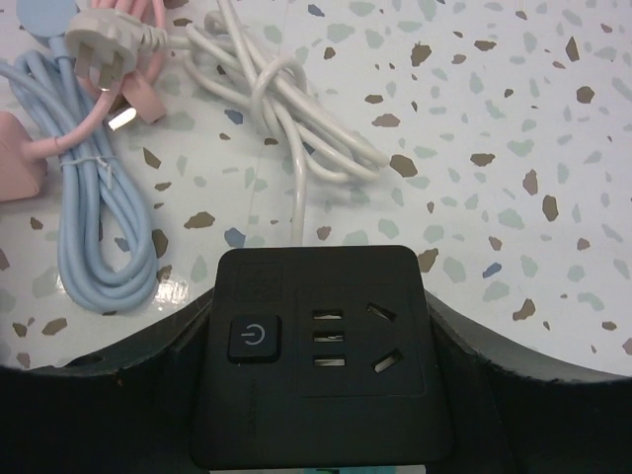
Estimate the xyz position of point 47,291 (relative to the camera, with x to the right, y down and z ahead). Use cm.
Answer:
(-16.7, 2.9, 23.2)

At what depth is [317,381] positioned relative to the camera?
0.090m

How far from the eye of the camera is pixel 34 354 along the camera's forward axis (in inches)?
8.73

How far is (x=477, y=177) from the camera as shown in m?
0.284

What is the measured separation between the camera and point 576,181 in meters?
0.292

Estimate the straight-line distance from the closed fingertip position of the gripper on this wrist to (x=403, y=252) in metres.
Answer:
0.046

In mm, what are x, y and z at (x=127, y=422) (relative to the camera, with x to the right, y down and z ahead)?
(-33, 30, 64)

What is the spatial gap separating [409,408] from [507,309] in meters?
0.200

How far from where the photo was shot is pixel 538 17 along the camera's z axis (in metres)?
0.335

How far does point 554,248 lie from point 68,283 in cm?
31.5

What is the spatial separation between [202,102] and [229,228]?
0.098m

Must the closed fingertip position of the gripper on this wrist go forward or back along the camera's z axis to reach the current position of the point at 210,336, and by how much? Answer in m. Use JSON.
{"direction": "back", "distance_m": 0.051}

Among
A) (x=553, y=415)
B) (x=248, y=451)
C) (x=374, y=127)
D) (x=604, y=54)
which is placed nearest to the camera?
(x=553, y=415)

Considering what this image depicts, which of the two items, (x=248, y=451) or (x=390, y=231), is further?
(x=390, y=231)

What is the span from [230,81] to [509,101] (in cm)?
21.7

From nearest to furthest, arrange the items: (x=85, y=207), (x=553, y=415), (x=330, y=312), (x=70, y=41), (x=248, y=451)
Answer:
1. (x=553, y=415)
2. (x=248, y=451)
3. (x=330, y=312)
4. (x=70, y=41)
5. (x=85, y=207)

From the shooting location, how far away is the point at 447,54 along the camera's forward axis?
0.313m

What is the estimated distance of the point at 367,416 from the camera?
8.6cm

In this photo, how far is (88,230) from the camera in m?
0.233

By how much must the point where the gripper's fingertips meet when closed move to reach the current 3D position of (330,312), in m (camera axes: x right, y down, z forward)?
(0.003, 0.000, -0.047)

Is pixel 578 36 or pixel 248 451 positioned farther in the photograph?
pixel 578 36

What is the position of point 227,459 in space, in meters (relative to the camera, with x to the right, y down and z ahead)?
(-0.020, 0.046, 0.081)

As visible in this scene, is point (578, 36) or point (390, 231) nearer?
point (390, 231)

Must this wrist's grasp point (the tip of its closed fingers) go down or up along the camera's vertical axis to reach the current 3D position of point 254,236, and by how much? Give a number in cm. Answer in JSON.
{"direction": "up", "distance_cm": 2.2}

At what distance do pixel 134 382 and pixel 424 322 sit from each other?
68 millimetres

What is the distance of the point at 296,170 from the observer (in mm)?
226

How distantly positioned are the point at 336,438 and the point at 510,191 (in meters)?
0.255
